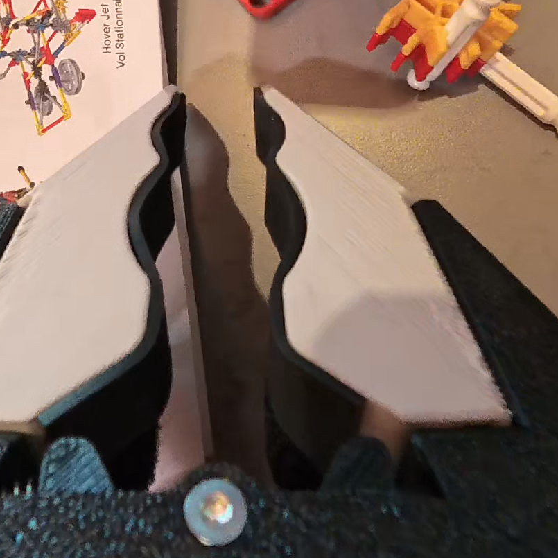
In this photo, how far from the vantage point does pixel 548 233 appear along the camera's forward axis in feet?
0.46

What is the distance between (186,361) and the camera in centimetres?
14.9

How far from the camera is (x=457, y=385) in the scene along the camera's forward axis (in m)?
0.07

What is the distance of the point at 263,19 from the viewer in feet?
0.47

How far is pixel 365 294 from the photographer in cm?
8.2
